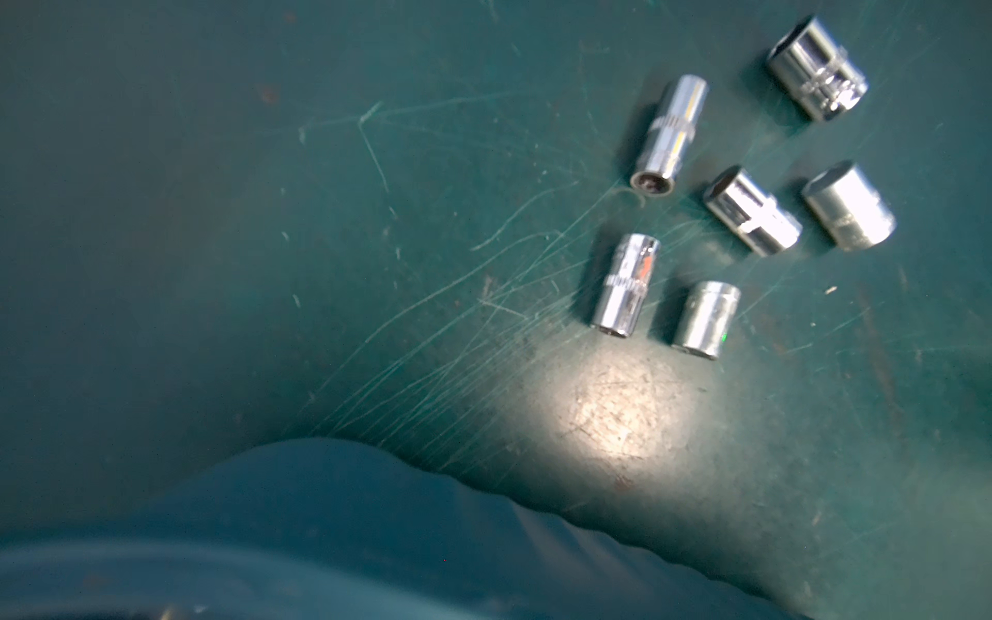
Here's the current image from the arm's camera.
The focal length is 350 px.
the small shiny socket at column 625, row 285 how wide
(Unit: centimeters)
1.2 cm.
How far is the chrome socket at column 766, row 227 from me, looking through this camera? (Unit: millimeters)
97 mm.
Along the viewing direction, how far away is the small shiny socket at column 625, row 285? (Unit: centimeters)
9.6 cm.
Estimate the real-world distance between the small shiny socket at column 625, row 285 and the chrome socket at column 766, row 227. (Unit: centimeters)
4.3 cm.
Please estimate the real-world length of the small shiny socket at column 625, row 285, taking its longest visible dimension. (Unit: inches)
1.1 in.
